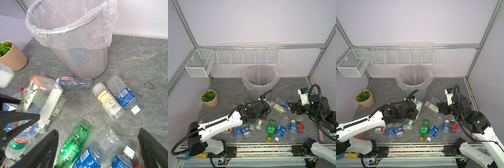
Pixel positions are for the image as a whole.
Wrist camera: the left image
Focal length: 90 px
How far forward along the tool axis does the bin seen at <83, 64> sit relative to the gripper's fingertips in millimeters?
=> 291 mm
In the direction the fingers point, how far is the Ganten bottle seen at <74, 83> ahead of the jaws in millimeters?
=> 319 mm
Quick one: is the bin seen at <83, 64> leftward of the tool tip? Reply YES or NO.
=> YES
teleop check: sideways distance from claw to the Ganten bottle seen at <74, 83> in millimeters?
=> 103 mm left
